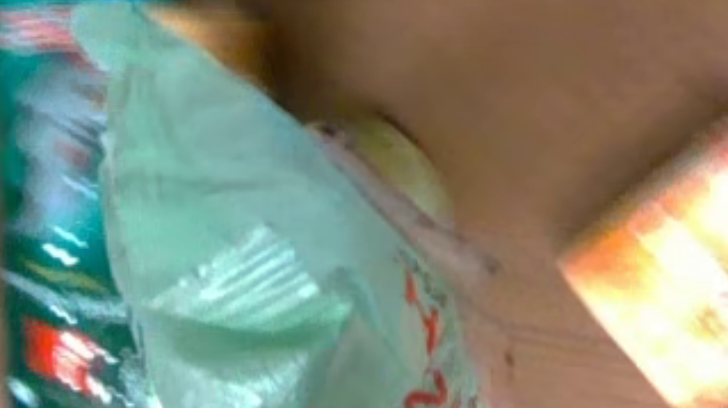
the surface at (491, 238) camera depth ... 281 millimetres
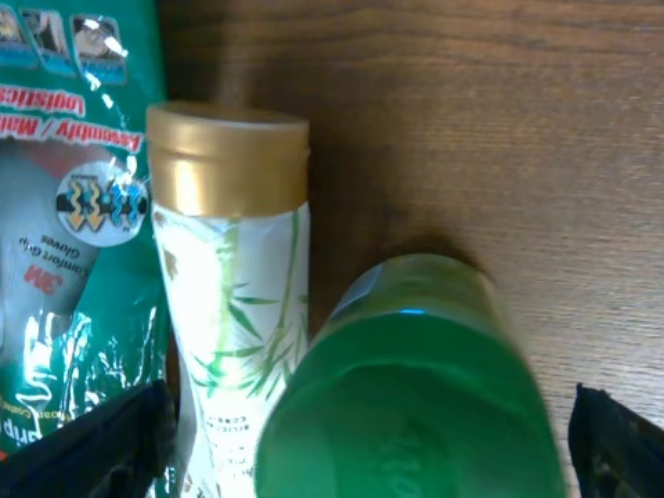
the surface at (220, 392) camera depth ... 146 millimetres
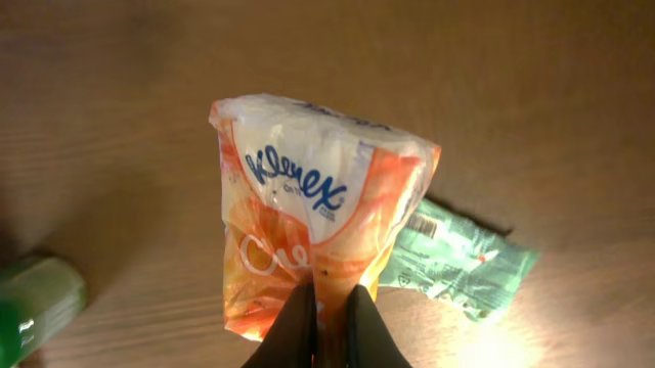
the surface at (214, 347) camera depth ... 297 millimetres
